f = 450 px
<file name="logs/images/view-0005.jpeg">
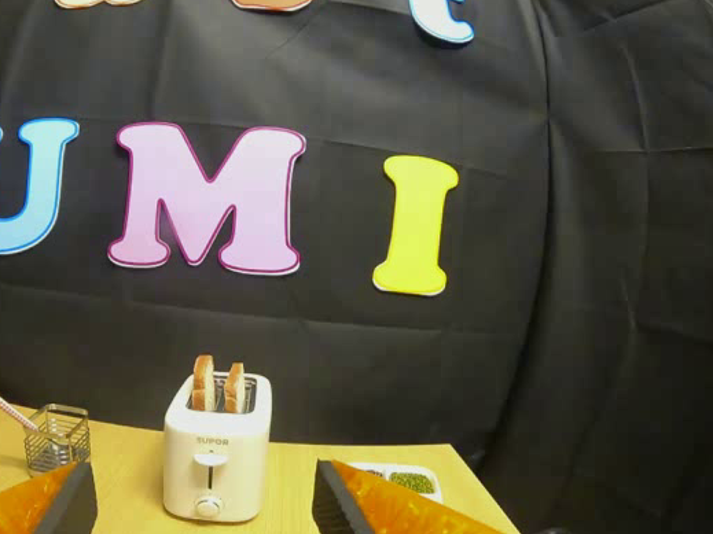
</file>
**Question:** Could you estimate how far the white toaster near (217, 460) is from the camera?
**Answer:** 16.4 inches

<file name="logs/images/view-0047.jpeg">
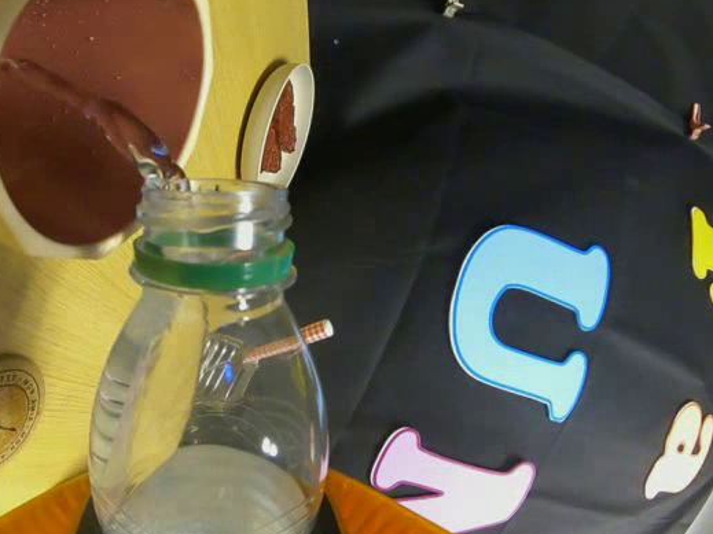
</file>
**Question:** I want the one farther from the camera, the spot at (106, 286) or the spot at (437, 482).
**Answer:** the spot at (437, 482)

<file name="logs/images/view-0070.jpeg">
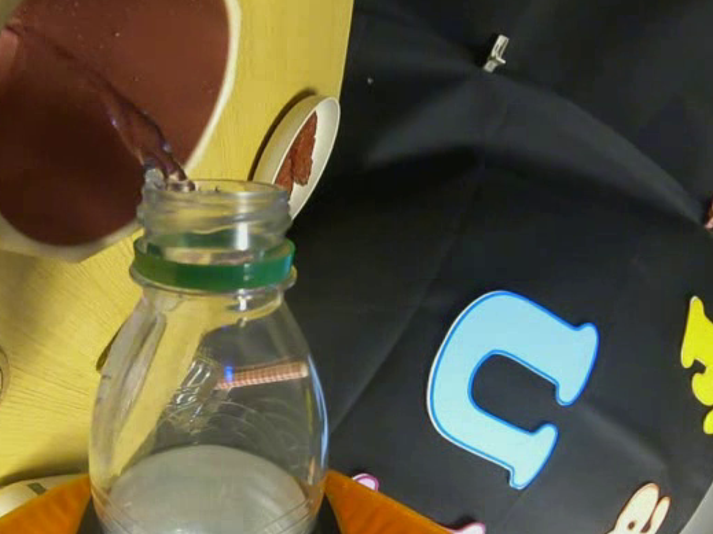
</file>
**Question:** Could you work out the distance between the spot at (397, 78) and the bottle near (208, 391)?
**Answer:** 38.9 inches

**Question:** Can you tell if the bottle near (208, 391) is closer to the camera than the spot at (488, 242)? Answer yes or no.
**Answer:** yes

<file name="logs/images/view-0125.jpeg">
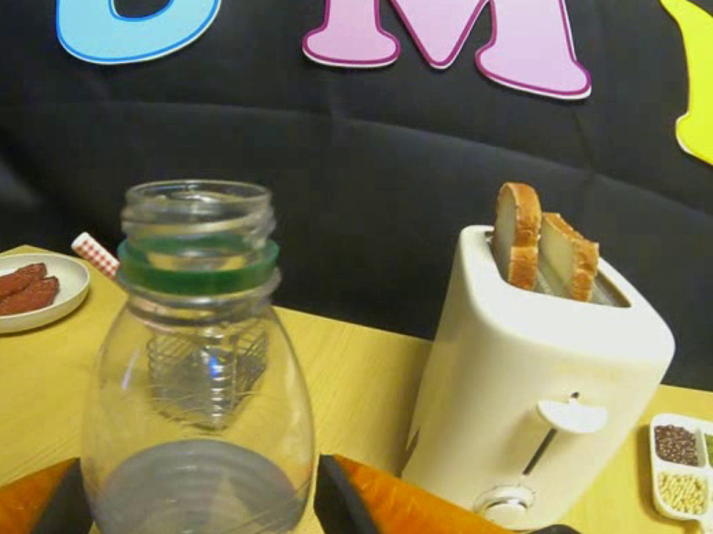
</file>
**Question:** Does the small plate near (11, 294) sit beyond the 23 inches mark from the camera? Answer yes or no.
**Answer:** no

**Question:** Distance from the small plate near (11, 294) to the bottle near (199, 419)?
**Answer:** 18.5 inches

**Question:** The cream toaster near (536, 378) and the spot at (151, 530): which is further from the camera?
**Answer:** the cream toaster near (536, 378)

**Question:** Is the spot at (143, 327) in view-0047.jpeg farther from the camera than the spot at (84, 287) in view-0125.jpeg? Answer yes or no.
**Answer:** no

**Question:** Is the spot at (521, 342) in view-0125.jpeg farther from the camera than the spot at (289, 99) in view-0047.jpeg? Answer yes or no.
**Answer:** no

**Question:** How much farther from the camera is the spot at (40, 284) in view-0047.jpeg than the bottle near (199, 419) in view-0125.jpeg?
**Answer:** 5.2 inches

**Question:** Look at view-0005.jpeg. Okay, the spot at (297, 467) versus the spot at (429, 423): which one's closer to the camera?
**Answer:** the spot at (297, 467)

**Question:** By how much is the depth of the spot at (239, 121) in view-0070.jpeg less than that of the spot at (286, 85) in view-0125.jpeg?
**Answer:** 3.8 inches

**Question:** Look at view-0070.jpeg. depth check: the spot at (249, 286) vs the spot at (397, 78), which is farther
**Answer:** the spot at (397, 78)

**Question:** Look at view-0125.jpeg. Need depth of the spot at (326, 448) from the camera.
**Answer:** 11.6 inches

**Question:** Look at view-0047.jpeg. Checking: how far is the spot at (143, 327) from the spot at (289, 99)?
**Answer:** 19.8 inches

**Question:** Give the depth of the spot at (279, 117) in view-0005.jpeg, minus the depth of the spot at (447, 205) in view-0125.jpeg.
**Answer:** 11.0 inches

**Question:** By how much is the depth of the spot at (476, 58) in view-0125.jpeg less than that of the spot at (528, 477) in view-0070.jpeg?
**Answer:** 7.1 inches

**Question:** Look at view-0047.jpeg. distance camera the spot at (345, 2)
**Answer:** 33.7 inches

